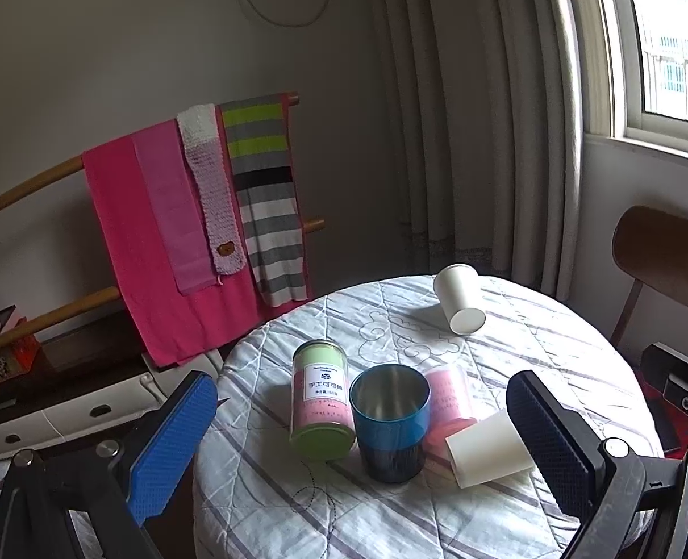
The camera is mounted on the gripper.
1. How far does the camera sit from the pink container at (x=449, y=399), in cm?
Approximately 32.3 cm.
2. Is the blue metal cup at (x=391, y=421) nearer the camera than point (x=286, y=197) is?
Yep.
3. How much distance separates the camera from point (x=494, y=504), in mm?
Approximately 254 mm.
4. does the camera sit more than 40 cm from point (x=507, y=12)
Yep.
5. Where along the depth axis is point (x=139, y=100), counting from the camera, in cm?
Approximately 111.1 cm.
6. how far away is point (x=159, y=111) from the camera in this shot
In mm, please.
Approximately 1167 mm.
